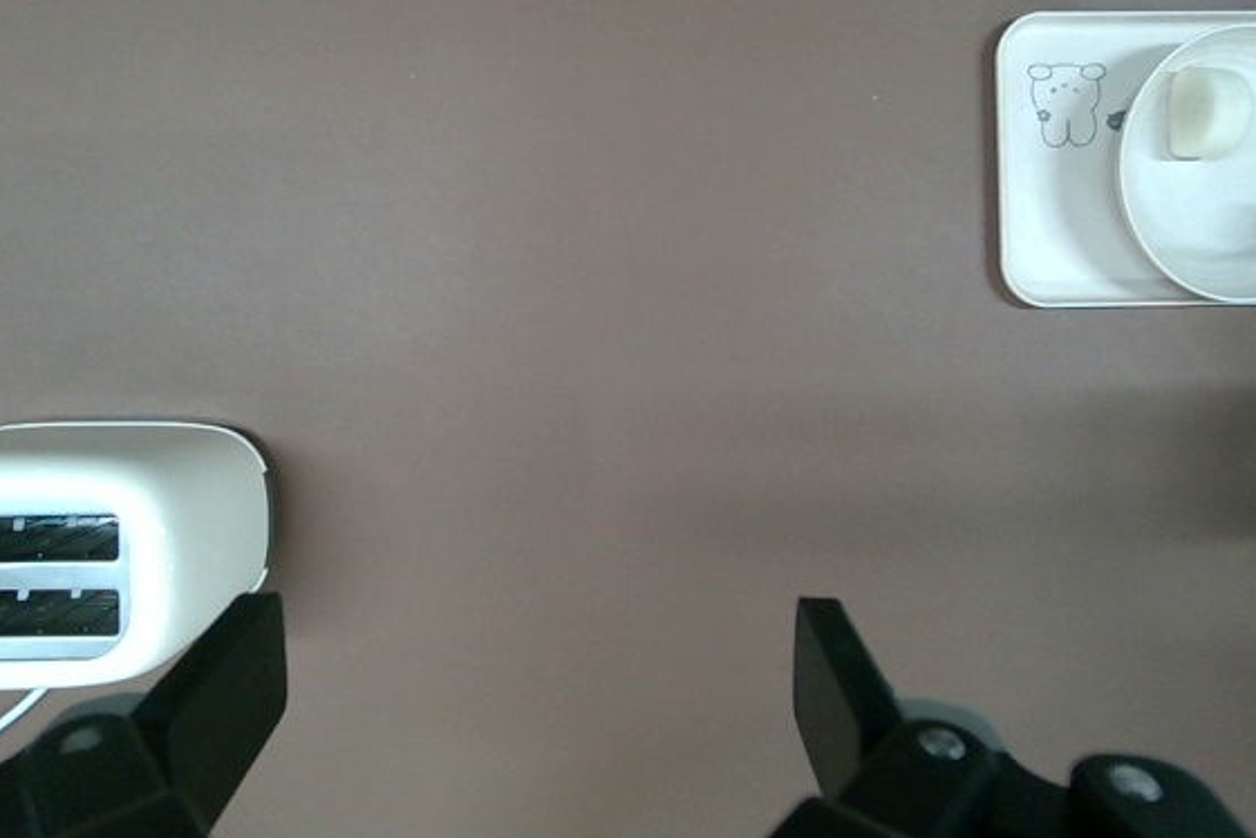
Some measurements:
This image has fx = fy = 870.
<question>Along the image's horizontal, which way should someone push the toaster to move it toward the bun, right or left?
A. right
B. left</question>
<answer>A. right</answer>
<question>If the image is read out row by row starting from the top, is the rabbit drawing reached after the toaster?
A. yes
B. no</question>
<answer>B. no</answer>
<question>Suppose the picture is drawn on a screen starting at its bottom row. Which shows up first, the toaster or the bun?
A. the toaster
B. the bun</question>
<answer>A. the toaster</answer>
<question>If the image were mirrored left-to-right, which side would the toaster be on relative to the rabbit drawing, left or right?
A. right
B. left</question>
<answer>A. right</answer>
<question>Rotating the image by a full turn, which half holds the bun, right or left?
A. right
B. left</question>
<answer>A. right</answer>
